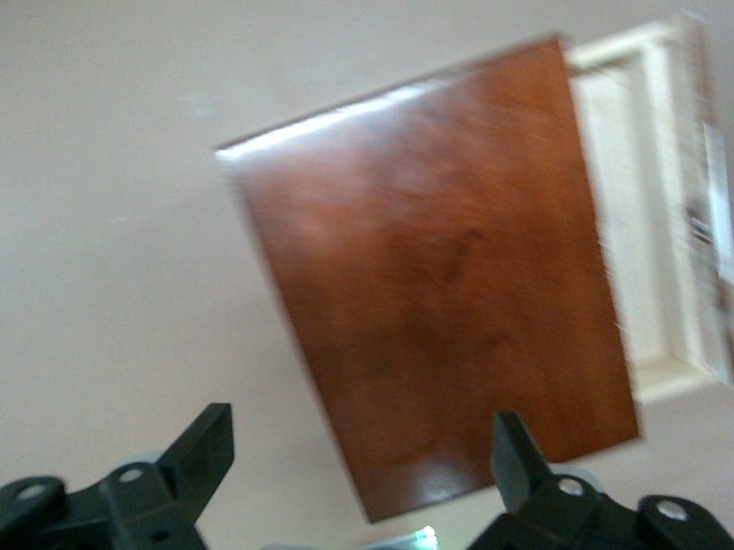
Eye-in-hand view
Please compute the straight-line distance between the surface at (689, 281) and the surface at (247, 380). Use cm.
~50.0 cm
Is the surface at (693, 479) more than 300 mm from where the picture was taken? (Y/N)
Y
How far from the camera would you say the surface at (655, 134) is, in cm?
~37.5 cm
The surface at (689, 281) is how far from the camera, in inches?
~15.7 in
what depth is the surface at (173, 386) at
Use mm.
~573 mm
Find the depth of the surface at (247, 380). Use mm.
~576 mm
